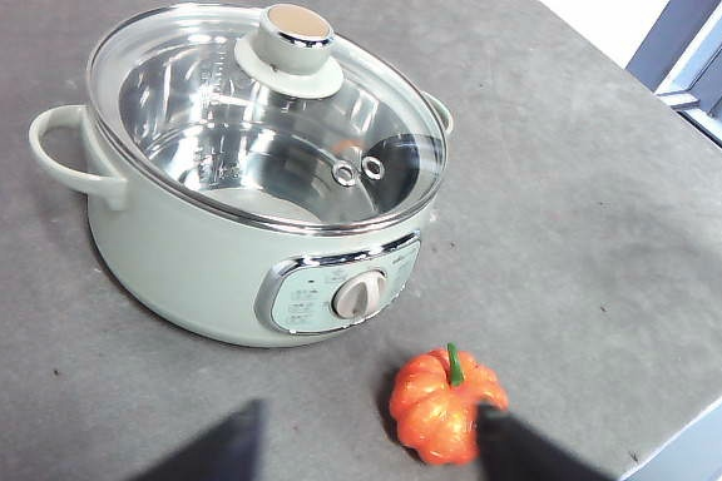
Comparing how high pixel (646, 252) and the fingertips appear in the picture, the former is higher.
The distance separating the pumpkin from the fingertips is 259 millimeters.
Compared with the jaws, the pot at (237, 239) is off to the left.
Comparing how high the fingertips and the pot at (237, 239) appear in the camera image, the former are lower.
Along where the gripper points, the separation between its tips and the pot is 200 millimeters.
